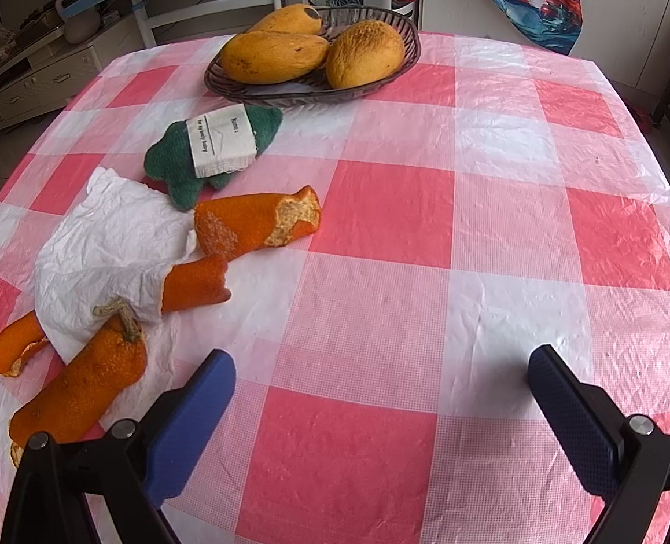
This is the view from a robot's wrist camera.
pixel 556,381 z distance from camera:
8cm
pixel 465,315 distance from lens:
12cm
depth reading for pixel 442,151:
16cm
less depth (pixel 263,457 vs pixel 298,219):
pixel 263,457
nearer item, pixel 371,117 vs pixel 354,326:
pixel 354,326
distance pixel 263,457 to pixel 298,219:
9cm
measured distance pixel 354,326 to pixel 465,315:
4cm
